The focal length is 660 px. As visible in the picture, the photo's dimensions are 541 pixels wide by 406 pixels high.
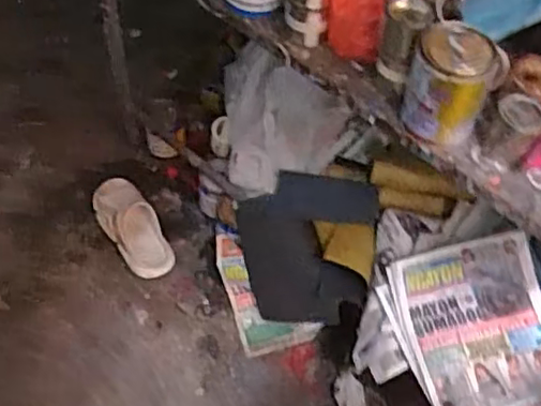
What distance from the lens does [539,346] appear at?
1297 mm

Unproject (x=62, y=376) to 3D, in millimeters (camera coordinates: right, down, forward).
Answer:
(-452, 374, 1461)

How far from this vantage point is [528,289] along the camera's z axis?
1.36 m

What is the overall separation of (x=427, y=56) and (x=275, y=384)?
35.58 inches

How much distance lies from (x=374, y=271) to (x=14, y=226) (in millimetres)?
899

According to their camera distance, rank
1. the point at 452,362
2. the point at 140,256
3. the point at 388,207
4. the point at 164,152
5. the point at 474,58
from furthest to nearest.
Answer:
the point at 164,152, the point at 140,256, the point at 388,207, the point at 452,362, the point at 474,58

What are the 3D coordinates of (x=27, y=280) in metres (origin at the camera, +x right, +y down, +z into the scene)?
(-0.569, 0.178, 1.558)

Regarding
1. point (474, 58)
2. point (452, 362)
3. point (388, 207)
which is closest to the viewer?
point (474, 58)

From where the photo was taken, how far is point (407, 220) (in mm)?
1435

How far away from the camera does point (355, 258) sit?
1.36 m

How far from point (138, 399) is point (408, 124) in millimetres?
893

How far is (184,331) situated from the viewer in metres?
1.56

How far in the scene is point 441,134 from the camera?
0.92 m

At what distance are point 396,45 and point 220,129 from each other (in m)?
0.77

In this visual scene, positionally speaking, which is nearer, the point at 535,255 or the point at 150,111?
the point at 535,255

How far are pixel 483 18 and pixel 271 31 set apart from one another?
0.33 metres

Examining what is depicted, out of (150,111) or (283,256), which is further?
(150,111)

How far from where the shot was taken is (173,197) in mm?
1714

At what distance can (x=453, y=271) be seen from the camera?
4.378 feet

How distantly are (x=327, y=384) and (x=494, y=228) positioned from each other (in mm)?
502

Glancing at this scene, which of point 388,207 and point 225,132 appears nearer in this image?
point 388,207

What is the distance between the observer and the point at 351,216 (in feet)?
4.82

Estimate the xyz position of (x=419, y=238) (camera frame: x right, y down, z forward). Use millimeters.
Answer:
(309, 71, 1395)
